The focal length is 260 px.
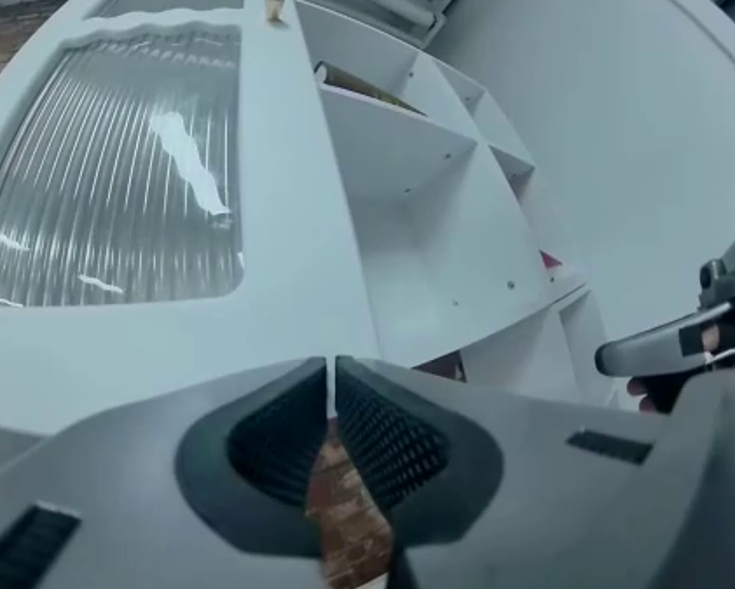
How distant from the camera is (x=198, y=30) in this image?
0.127m

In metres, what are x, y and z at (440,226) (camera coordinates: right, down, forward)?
(0.162, -0.143, 0.556)

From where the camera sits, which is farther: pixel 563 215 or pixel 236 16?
pixel 563 215

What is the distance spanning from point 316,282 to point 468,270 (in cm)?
45.7

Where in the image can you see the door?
[128,189]

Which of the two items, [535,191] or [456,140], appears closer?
[456,140]

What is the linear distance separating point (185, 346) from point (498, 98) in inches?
51.21

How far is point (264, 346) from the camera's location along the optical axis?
0.378 ft

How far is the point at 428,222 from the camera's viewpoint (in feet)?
1.900

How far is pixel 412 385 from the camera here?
0.301ft

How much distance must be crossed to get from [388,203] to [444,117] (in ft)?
0.771

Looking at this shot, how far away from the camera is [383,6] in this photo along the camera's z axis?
0.705 meters

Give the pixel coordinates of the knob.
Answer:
(274, 6)

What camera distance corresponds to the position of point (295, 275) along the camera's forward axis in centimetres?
12.3

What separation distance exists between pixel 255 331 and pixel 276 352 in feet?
0.044

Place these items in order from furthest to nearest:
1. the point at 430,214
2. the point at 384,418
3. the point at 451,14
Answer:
the point at 451,14 > the point at 430,214 > the point at 384,418

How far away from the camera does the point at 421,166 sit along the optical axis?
0.487 metres

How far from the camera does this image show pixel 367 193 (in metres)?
0.536

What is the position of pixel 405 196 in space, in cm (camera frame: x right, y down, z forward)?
(9.5, -22.7, 59.3)
